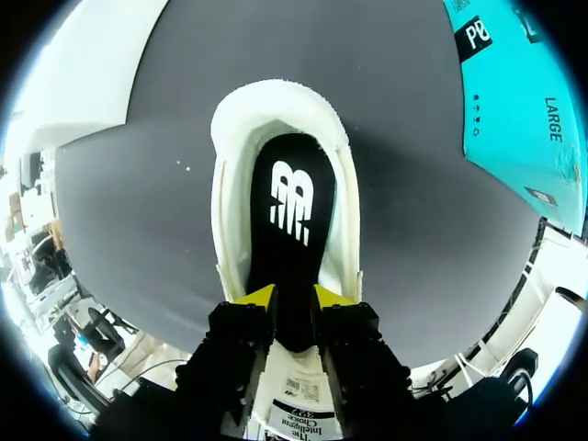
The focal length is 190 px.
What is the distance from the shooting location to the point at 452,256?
0.614 feet

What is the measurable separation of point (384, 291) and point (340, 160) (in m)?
0.188

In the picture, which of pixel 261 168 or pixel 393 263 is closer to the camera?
pixel 261 168

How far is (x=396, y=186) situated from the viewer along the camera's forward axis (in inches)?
6.60

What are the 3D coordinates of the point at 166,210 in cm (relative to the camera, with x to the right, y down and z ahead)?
(-14.5, -0.7, 18.5)

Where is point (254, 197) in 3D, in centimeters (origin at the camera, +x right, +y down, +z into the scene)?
(-2.8, -1.4, 13.2)

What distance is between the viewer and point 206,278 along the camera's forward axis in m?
0.207

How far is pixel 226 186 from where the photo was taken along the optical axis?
97mm

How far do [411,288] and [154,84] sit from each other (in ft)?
1.310

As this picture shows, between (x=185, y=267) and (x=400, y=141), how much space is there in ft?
0.897

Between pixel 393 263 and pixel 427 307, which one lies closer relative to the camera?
pixel 393 263

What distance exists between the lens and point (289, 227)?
136 millimetres

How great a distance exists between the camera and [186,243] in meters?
0.194

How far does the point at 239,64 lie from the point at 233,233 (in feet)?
0.523

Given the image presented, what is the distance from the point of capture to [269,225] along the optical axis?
0.137m

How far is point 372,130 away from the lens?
0.505 feet

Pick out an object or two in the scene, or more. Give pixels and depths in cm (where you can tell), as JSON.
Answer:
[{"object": "shoe", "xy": [231, 184]}, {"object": "black insole", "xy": [294, 203], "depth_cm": 13.1}]

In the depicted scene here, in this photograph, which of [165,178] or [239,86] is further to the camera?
[165,178]
